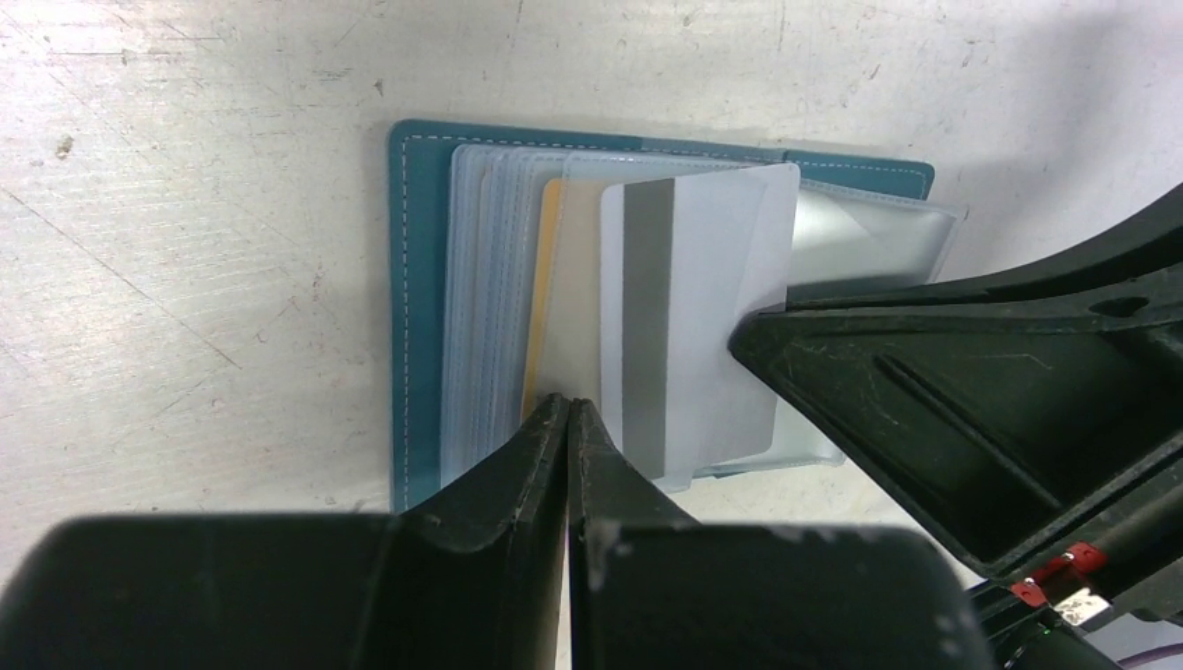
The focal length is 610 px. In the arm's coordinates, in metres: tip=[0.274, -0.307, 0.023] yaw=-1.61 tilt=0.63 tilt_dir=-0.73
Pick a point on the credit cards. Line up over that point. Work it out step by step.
Credit cards: at (699, 321)
Going straight down, the gripper lands at: (543, 381)
Gap right in the image ≈ 0.041 m
Gap up in the image ≈ 0.015 m
Image right, in the arm's axes = (cos(yaw), sin(yaw)) = (cos(-1.61), sin(-1.61)) = (-0.039, -0.999)
Image up, in the arm's axes = (-sin(yaw), cos(yaw)) = (0.999, -0.039)
Move = gap right × image right + gap up × image up = 0.041 × (-0.039, -0.999) + 0.015 × (0.999, -0.039) = (0.013, -0.042) m
Goal = tip + move = (0.274, -0.307) + (0.013, -0.042) = (0.287, -0.349) m
Length of the move = √(0.013² + (-0.042)²) = 0.044 m
Lined up before moving (within 0.02 m)? 0.044 ≥ 0.02, so no
